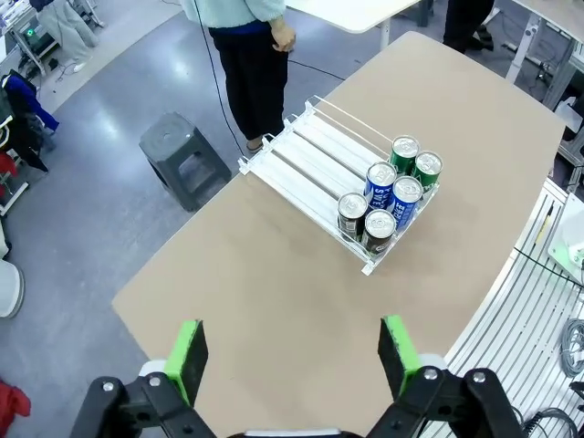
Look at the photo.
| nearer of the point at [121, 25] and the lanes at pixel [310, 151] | The lanes at pixel [310, 151] |
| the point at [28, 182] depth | 2.12 meters |
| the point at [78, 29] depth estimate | 2.46 meters |
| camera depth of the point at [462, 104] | 0.77 meters |
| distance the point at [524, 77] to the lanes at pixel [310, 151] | 2.37 meters |
